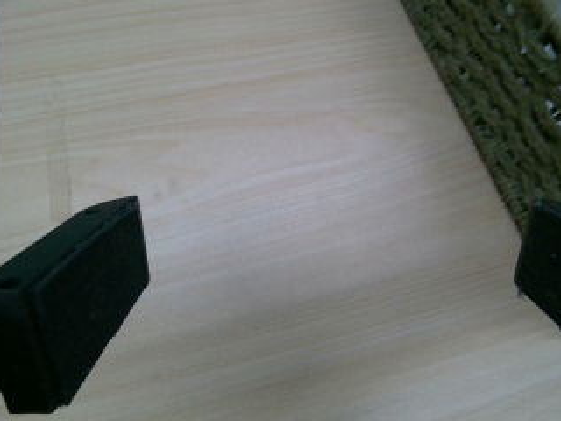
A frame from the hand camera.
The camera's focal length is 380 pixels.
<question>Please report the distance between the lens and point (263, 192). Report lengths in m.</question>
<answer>Roughly 0.186 m</answer>
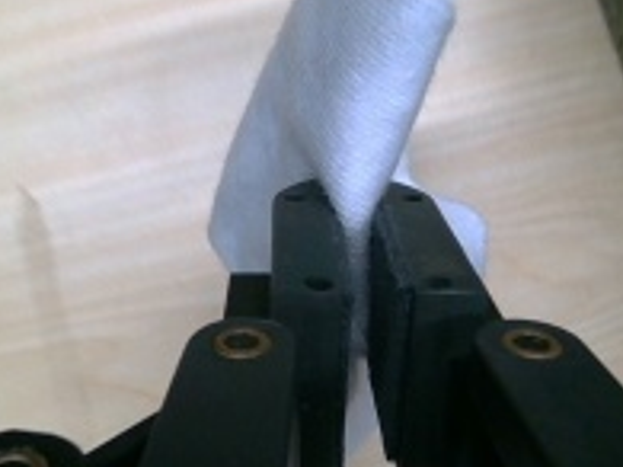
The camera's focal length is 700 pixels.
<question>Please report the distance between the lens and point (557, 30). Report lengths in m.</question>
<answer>Roughly 0.244 m</answer>
